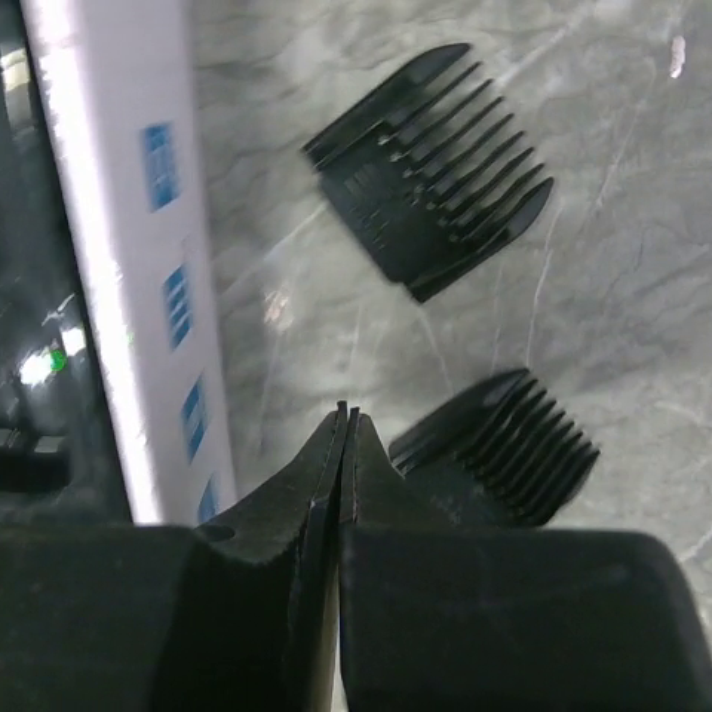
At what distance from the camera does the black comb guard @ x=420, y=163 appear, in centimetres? 14.3 cm
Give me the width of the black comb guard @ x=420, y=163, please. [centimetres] 4.9 cm
